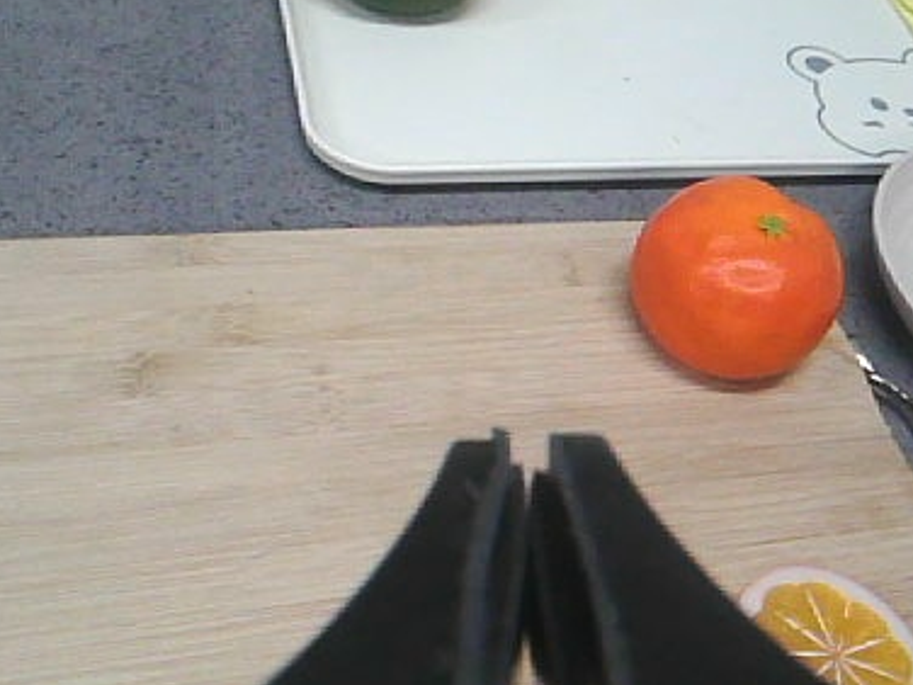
Input: To land on the plate located at (673,30), should the orange located at (736,265) move up or down on screen?
Output: Up.
Input: Does the orange located at (736,265) measure narrower than 10 cm? Write 1 for yes and 0 for no.
Output: 1
Input: Should the orange located at (736,265) be moved right or left so that it lands in the horizontal middle of the photo?
Output: Left.
Input: Seen from the camera, does the orange located at (736,265) have to move closer or farther to get over to the plate located at (673,30)?
Output: Farther.
